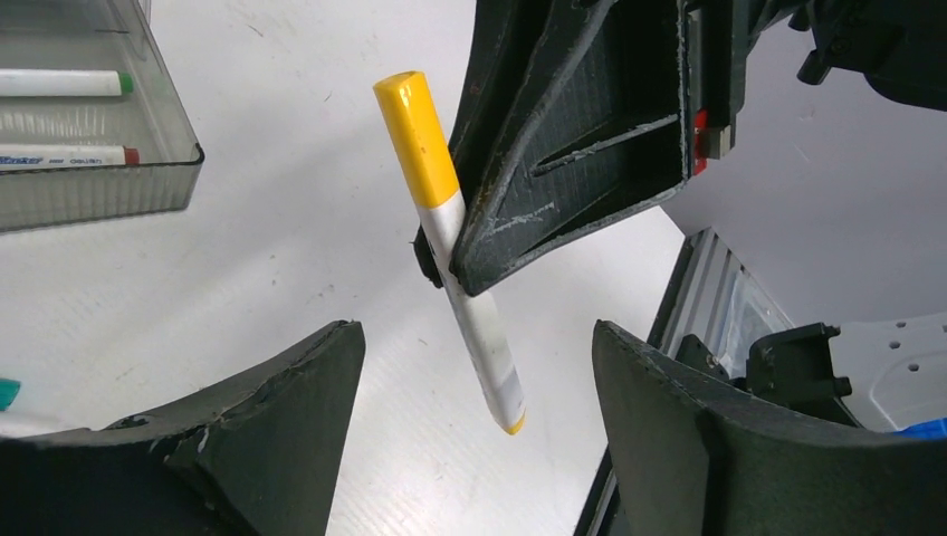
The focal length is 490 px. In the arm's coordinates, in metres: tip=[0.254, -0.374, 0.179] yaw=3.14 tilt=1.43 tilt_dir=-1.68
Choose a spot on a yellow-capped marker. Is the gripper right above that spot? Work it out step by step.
Yellow-capped marker: at (402, 92)
Spot straight below the gripper: (475, 332)
Error right in the picture ≈ -0.051 m
Error up in the picture ≈ 0.032 m
Picture right, in the arm's axes = (cos(yaw), sin(yaw)) = (cos(3.14), sin(3.14)) = (-1.000, 0.002)
Picture up, in the arm's axes = (-sin(yaw), cos(yaw)) = (-0.002, -1.000)
Move = error right × picture right + error up × picture up = -0.051 × (-1.000, 0.002) + 0.032 × (-0.002, -1.000) = (0.051, -0.032) m
Goal = tip + move = (0.254, -0.374) + (0.051, -0.032) = (0.305, -0.406) m
Length of the move = √(0.051² + (-0.032)²) = 0.060 m
Lined up (within 0.02 m)? 0.060 ≥ 0.02, so no
